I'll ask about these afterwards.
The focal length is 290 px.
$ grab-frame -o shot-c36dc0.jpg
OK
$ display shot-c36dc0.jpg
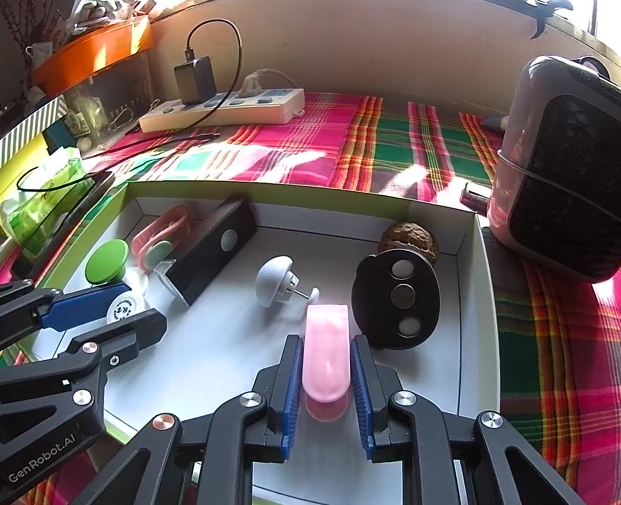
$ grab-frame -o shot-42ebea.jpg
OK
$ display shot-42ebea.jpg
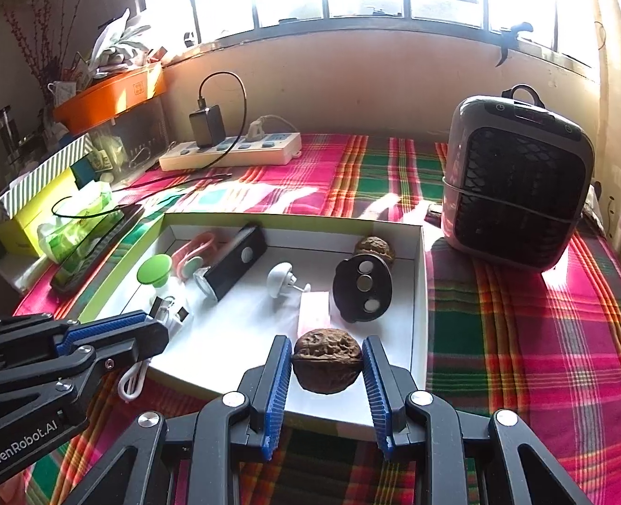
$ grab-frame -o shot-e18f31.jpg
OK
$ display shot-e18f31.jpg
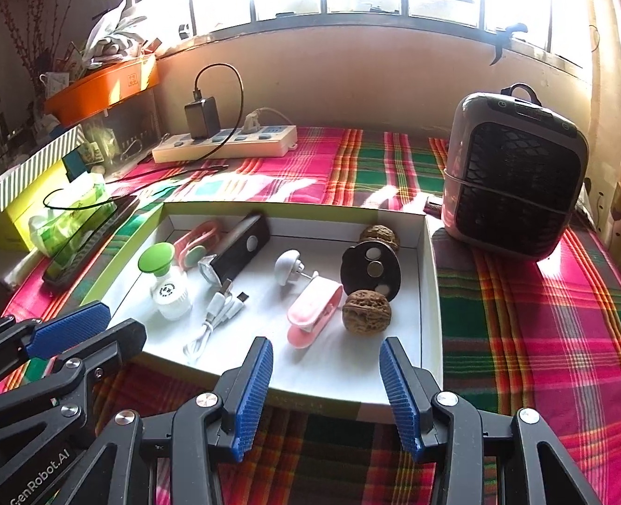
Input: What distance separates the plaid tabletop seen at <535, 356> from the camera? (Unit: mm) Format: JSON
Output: {"answer_mm": 145}
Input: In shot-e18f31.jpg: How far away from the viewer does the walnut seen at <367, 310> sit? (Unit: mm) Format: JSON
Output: {"answer_mm": 162}
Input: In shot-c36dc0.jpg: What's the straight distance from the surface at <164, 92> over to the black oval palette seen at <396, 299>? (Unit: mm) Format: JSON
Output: {"answer_mm": 631}
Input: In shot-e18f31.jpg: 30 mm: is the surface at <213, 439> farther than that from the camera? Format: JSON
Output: {"answer": true}
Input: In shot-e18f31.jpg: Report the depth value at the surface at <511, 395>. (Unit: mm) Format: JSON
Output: {"answer_mm": 129}
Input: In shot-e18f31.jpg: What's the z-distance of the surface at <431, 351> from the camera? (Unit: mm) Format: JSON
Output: {"answer_mm": 142}
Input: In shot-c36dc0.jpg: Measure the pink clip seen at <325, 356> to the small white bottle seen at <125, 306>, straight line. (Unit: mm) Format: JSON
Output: {"answer_mm": 109}
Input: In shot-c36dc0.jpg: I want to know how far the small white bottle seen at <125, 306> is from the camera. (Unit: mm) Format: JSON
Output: {"answer_mm": 129}
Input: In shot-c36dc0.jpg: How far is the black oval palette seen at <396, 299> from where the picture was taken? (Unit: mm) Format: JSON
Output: {"answer_mm": 118}
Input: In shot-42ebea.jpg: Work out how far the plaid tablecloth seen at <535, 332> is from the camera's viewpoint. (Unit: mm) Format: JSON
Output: {"answer_mm": 157}
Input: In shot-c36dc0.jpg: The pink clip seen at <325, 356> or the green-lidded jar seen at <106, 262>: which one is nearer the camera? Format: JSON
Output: {"answer": "pink clip"}
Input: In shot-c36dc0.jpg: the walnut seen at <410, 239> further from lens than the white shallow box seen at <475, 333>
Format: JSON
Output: {"answer": true}
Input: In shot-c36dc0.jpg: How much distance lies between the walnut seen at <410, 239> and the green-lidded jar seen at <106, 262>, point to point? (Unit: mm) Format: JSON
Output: {"answer_mm": 167}
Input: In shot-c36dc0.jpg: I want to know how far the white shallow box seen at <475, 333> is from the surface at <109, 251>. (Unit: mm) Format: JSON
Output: {"answer_mm": 201}
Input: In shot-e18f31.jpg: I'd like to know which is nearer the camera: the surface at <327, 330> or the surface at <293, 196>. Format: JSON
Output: {"answer": "surface at <327, 330>"}
